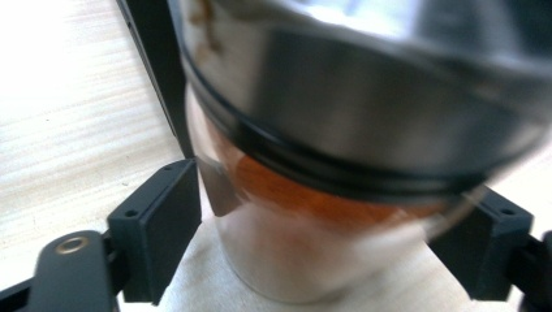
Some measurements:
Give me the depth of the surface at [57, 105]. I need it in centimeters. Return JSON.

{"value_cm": 17.6}

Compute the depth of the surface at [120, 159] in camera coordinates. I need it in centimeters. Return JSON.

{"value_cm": 16.0}

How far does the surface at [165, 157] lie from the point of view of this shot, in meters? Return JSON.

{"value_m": 0.162}

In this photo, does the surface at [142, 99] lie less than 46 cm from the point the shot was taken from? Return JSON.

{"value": true}

